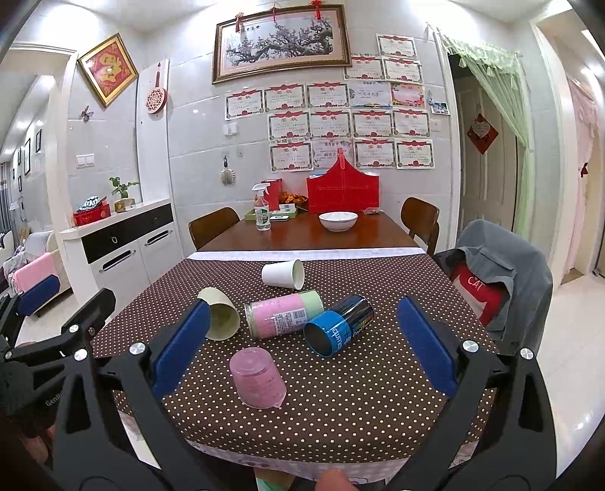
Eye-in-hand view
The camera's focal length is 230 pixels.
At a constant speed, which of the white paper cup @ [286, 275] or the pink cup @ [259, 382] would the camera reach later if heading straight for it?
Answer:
the white paper cup
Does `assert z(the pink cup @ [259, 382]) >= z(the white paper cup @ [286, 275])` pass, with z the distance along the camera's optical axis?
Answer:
no
